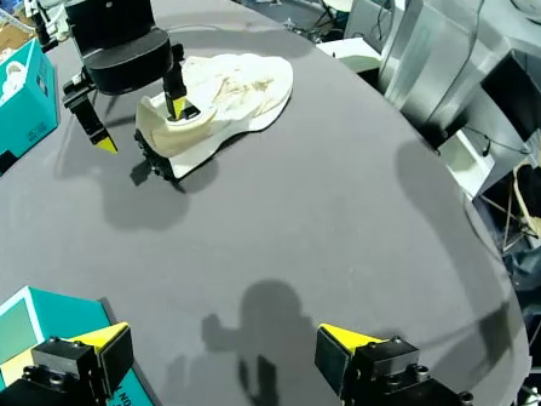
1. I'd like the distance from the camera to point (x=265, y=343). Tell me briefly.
Approximately 26.9 centimetres.
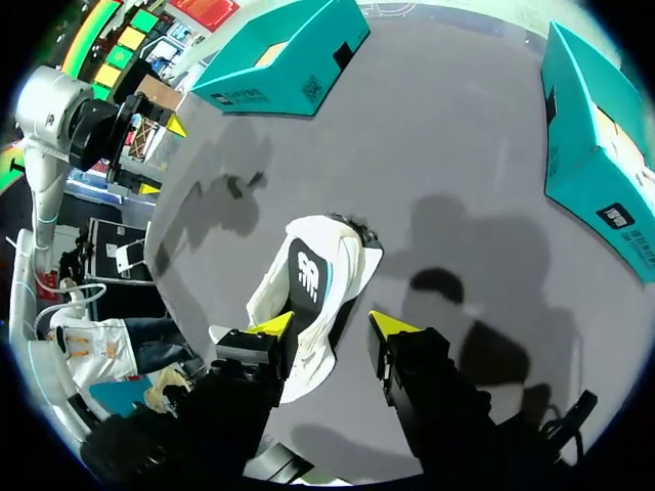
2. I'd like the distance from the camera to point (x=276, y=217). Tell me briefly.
Approximately 35.6 centimetres.
